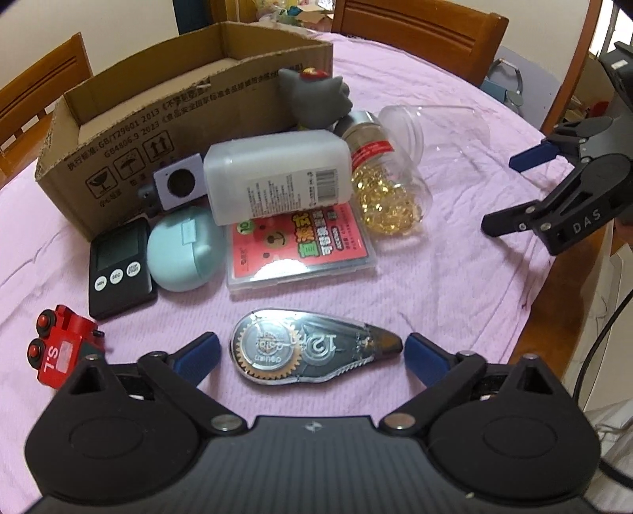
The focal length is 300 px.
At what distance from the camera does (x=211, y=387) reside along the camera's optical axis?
139 millimetres

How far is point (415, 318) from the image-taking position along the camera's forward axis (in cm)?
15.9

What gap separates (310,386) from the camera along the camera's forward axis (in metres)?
0.141

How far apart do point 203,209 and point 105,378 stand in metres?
0.128

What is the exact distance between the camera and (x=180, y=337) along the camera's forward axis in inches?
6.01

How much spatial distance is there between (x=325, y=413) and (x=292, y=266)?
0.082m

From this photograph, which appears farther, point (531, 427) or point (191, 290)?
point (191, 290)

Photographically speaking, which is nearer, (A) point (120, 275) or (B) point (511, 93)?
(A) point (120, 275)

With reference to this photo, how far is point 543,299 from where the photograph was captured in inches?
6.51

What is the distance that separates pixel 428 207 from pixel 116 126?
0.208m

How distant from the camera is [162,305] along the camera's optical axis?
161mm

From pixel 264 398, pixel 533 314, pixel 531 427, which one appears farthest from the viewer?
pixel 533 314

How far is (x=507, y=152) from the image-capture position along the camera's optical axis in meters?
0.251

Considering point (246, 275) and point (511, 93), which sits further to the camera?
point (511, 93)

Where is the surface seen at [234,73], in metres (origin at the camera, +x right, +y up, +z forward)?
(-0.055, 0.135, 0.170)

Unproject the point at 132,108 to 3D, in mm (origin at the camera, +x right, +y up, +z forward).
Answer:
(-226, 196, 279)

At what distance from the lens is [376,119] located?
19.8 centimetres

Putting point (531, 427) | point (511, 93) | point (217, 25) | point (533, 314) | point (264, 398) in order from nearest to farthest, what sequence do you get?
point (531, 427) < point (264, 398) < point (533, 314) < point (217, 25) < point (511, 93)

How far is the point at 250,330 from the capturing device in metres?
0.143

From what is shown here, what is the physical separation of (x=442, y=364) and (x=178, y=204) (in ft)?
0.531

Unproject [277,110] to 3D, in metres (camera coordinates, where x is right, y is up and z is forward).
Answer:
(-0.029, 0.129, 0.219)

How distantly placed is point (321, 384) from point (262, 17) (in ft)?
13.183

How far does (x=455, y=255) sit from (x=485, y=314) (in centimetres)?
4.5
